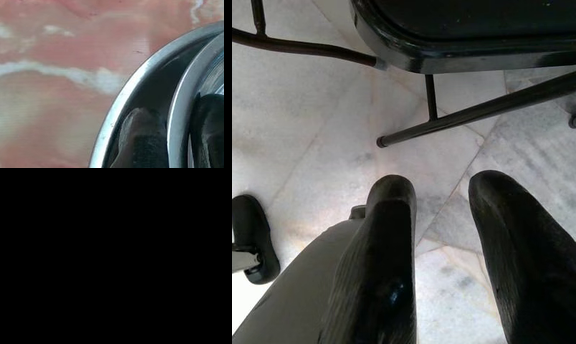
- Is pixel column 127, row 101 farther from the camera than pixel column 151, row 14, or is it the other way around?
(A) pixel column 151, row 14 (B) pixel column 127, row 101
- (A) pixel column 151, row 14
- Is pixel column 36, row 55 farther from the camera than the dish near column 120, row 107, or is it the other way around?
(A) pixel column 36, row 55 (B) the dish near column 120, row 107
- (A) pixel column 36, row 55
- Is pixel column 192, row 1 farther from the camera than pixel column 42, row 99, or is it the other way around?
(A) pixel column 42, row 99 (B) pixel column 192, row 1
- (B) pixel column 192, row 1
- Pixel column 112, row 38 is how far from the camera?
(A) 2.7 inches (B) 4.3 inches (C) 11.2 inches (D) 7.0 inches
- (D) 7.0 inches
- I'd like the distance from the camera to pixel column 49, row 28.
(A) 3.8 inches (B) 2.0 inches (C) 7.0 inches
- (C) 7.0 inches
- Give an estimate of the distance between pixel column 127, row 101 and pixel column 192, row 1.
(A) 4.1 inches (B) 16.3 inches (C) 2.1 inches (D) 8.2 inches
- (A) 4.1 inches
